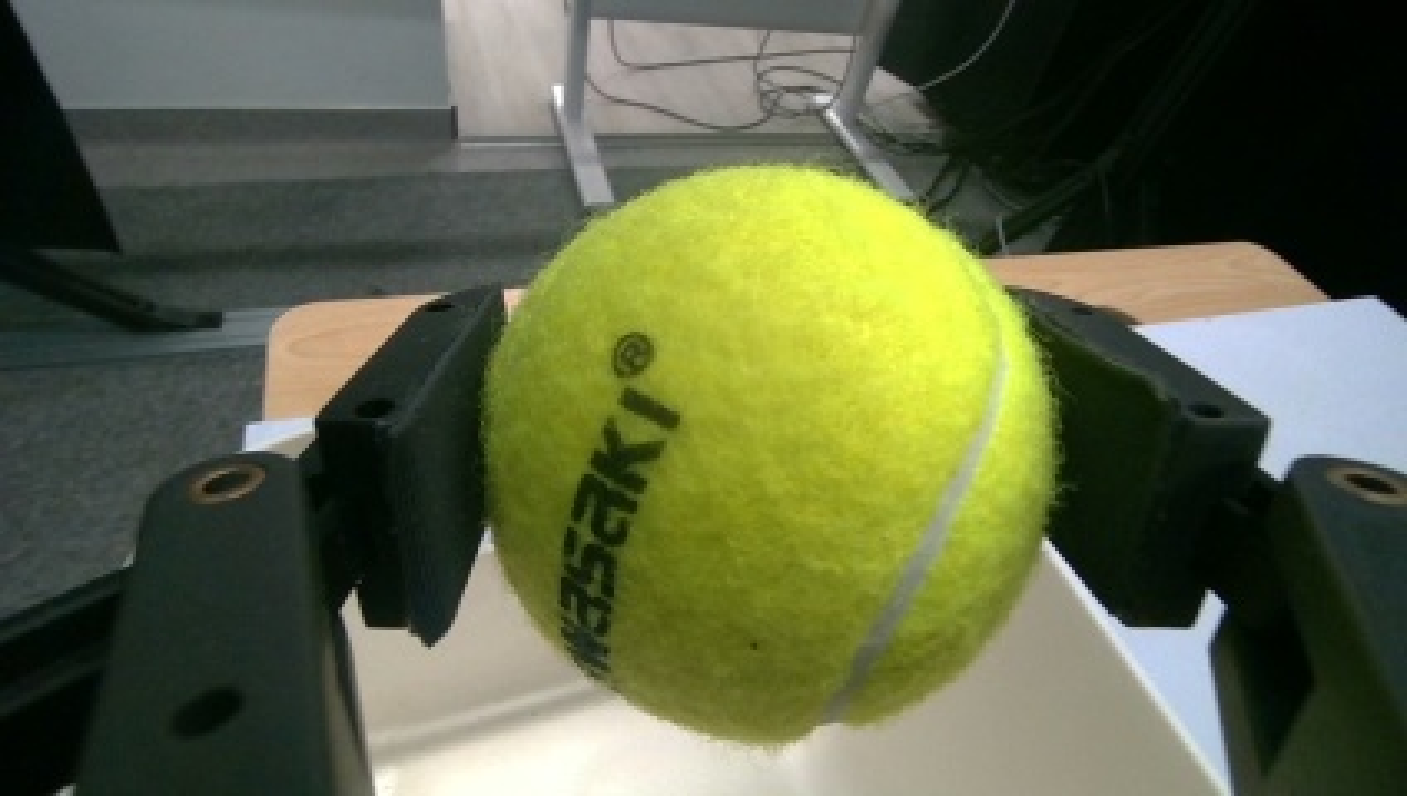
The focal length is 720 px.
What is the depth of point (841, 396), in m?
0.069
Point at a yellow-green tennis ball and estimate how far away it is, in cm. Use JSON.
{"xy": [768, 429], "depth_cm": 6.9}
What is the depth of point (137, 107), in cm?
142.6
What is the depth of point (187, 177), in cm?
142.4
